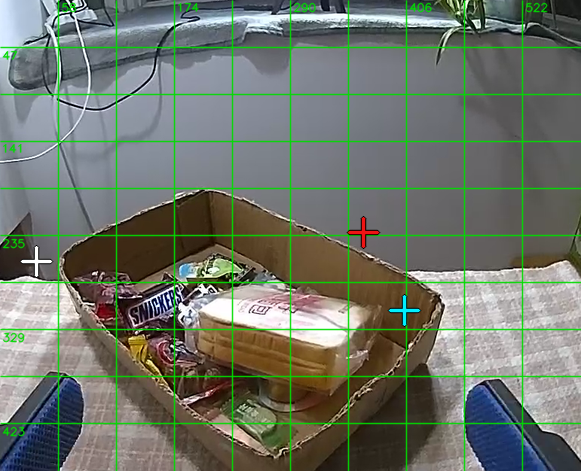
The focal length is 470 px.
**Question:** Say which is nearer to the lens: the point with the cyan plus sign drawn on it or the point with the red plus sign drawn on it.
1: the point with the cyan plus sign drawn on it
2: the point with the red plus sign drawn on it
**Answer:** 1

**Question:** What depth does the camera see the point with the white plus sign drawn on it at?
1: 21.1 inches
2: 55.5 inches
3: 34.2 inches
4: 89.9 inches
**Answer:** 3

